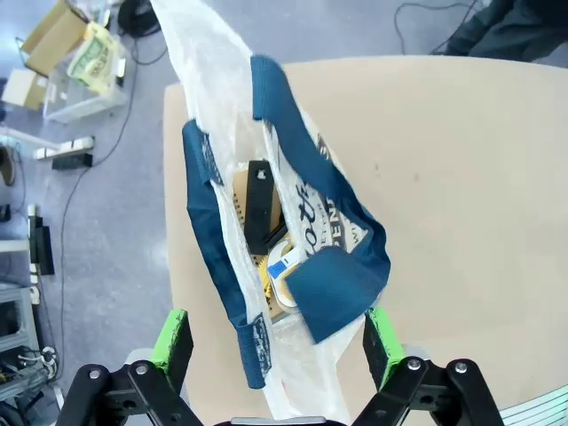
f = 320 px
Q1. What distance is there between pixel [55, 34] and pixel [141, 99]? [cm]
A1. about 67.2 cm

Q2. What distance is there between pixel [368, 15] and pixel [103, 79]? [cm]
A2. about 132.7 cm

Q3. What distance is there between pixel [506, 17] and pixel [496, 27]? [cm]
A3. about 7.1 cm

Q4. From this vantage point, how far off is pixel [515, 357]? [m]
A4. about 0.396 m

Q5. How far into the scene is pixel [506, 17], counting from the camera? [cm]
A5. about 71.2 cm

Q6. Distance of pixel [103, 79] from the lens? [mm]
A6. about 1315 mm

